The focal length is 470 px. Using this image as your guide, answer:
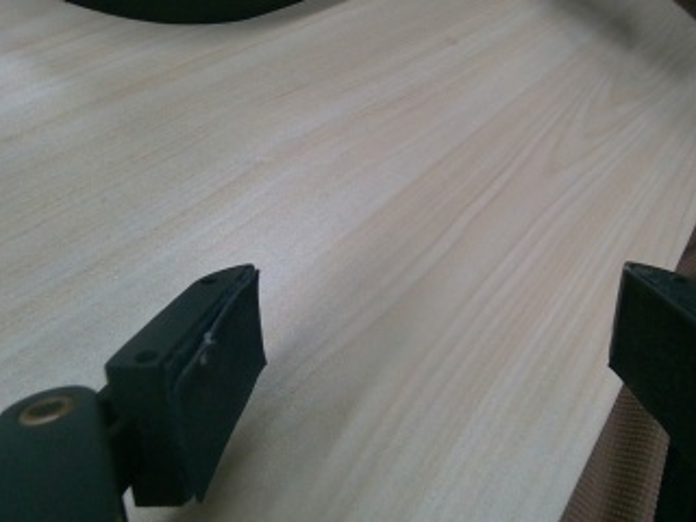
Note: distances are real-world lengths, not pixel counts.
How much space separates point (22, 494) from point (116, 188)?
11.1 cm

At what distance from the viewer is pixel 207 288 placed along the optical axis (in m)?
0.09

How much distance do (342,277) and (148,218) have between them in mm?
60

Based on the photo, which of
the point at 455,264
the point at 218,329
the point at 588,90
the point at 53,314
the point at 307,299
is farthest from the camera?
the point at 588,90

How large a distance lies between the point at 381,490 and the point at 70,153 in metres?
0.13

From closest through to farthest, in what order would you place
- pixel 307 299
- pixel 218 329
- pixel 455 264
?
pixel 218 329 → pixel 307 299 → pixel 455 264

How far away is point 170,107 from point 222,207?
4.2 centimetres

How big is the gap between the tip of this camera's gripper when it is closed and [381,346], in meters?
0.04

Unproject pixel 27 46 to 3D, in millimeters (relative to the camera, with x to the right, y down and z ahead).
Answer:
(-101, -68, 159)

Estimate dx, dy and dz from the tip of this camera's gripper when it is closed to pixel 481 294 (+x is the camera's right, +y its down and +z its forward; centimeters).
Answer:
(2.8, 0.5, 5.4)

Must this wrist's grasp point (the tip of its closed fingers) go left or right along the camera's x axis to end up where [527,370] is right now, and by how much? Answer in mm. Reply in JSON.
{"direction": "right", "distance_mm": 42}

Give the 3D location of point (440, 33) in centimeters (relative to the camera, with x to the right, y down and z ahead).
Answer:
(4.6, -11.2, 22.9)

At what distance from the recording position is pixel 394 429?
0.448ft

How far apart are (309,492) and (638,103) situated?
269mm

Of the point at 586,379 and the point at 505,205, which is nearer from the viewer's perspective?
the point at 586,379

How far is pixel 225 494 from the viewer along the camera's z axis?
11.9 cm

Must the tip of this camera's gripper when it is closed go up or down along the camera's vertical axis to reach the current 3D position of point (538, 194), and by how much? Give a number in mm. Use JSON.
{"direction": "up", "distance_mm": 36}

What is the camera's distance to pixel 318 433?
5.14 inches

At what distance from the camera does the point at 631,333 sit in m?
0.09

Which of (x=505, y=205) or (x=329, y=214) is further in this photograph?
(x=505, y=205)

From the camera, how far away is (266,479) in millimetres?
122

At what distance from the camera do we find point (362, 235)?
0.535 ft

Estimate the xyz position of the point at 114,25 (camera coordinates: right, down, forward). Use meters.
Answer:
(-0.082, -0.083, 0.173)

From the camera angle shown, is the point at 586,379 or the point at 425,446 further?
the point at 586,379

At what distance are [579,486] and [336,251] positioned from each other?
5.90 inches

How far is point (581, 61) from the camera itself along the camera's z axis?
0.26 metres

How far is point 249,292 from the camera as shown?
93 millimetres
